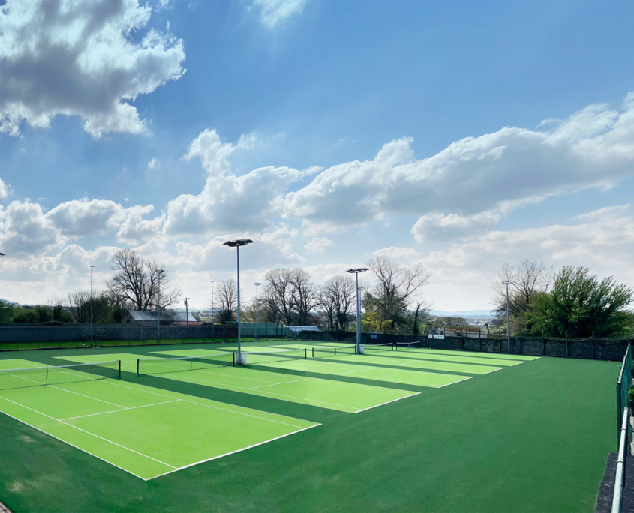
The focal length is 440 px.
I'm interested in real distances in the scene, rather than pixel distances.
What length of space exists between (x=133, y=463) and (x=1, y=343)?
44968 millimetres

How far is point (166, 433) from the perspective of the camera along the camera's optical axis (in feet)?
40.1

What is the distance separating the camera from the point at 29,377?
2234 cm

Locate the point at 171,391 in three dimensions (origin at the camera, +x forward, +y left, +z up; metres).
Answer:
(18.67, 6.15, -5.69)

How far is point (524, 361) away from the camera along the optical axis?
34875mm

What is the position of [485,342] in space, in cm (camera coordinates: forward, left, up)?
(4484, -1705, -871)

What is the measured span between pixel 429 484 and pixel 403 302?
221 feet

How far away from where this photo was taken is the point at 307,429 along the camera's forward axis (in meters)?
12.8

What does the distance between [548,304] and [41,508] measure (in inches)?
1911

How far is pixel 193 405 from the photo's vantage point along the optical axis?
52.2ft

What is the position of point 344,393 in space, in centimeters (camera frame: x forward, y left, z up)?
(1881, -118, -583)

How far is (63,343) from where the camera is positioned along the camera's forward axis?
1914 inches

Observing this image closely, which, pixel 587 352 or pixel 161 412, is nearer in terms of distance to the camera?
pixel 161 412

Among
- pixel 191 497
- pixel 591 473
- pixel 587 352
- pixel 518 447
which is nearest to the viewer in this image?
pixel 191 497

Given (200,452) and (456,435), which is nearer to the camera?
(200,452)

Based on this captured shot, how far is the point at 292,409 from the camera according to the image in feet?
50.4

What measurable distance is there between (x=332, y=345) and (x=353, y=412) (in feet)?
119

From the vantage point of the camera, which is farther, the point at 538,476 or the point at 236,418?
the point at 236,418

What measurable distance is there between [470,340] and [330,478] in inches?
1580

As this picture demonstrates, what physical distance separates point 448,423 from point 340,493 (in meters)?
6.69

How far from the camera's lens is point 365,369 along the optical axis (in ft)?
90.5

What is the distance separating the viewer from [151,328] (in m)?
54.6

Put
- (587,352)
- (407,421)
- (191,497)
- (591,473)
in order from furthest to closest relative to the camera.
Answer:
(587,352), (407,421), (591,473), (191,497)
